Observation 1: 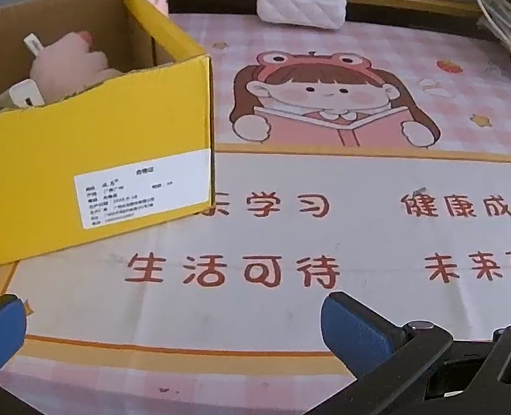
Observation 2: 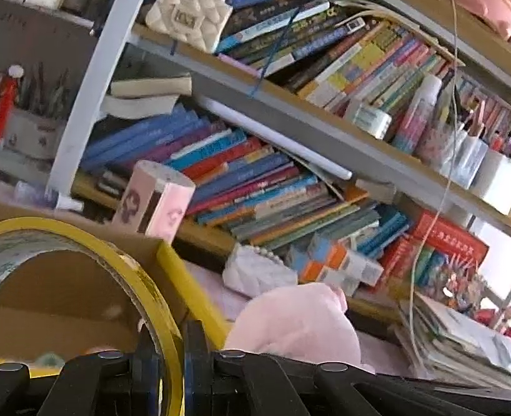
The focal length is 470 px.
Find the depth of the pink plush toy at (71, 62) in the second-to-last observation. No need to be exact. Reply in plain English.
That's 0.36 metres.

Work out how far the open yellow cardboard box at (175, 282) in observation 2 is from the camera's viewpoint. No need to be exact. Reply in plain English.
0.46 metres or so.

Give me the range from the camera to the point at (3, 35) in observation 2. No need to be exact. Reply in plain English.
It's roughly 0.90 metres from the lens.

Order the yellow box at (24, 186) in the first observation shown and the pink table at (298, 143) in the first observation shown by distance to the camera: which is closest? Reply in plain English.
The yellow box.

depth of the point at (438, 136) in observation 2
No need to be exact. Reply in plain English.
I'd say 0.81 metres.

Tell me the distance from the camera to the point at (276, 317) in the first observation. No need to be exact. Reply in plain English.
It's roughly 0.27 metres from the lens.

